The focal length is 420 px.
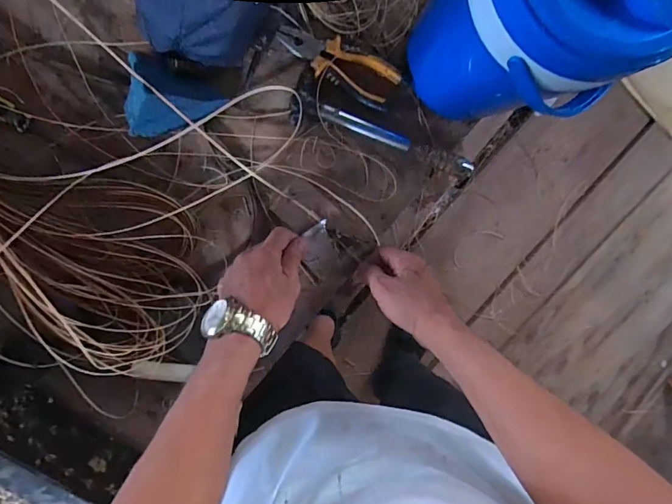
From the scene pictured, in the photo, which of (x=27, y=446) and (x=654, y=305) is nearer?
(x=27, y=446)

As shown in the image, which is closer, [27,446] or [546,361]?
[27,446]

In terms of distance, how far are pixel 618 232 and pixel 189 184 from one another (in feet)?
4.326

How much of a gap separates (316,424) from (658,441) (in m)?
1.459

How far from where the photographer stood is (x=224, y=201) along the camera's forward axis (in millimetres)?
514

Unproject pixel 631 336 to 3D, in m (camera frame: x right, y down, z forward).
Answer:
(0.955, 0.274, 1.358)

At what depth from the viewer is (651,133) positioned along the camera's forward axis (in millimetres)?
1282

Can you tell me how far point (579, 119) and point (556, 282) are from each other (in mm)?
494

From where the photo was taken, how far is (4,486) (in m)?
0.415

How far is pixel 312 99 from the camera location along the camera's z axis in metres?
0.498

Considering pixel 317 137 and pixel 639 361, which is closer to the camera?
pixel 317 137

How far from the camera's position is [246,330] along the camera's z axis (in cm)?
40.2

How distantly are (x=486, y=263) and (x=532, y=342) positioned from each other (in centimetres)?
29.6

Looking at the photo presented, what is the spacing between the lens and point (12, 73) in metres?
0.454

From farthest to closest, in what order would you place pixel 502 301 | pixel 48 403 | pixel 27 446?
pixel 502 301 → pixel 48 403 → pixel 27 446

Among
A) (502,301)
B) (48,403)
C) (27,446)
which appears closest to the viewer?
(27,446)

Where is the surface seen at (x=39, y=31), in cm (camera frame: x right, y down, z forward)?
(-32.5, -24.1, 46.1)

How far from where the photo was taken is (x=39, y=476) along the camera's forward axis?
0.422 m

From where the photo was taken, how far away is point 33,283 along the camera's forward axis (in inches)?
17.45

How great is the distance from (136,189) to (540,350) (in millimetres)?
1262

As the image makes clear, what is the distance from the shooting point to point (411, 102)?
52.4cm

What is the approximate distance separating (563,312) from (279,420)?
3.668 feet

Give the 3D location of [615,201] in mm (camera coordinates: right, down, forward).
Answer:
(859, -156, 1291)
